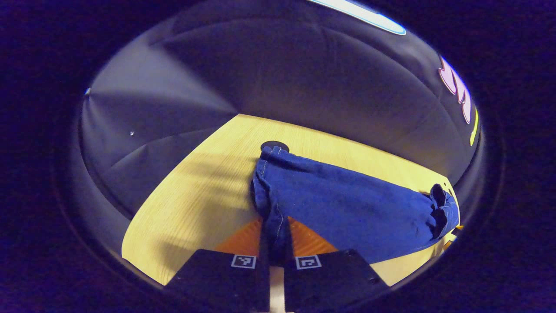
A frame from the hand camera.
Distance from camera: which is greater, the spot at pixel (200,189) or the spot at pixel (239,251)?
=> The spot at pixel (200,189)
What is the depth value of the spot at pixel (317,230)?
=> Roughly 0.144 metres
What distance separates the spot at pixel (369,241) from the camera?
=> Roughly 0.126 metres
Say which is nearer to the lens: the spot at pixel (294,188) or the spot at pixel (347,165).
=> The spot at pixel (294,188)
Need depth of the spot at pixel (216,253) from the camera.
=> Roughly 0.064 metres
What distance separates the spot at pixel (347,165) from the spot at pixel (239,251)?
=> Roughly 0.251 metres
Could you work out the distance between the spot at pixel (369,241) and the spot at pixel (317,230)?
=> Roughly 0.084 metres
